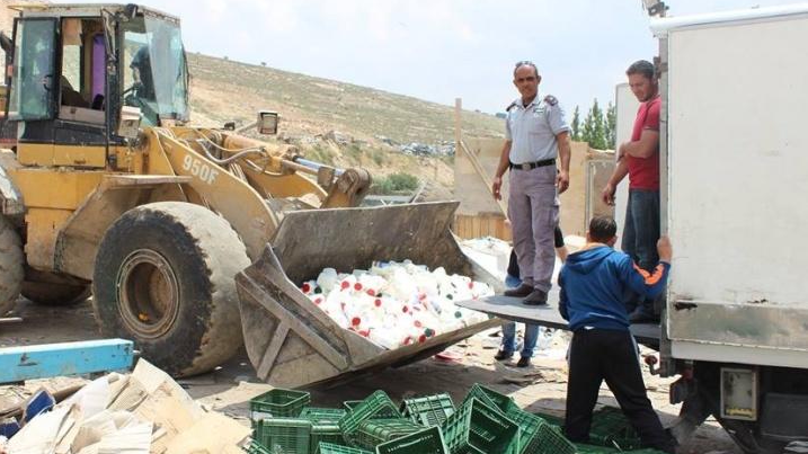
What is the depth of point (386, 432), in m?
5.270
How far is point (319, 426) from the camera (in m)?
5.711
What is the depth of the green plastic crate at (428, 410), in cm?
591.4
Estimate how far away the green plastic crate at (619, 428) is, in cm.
602.3
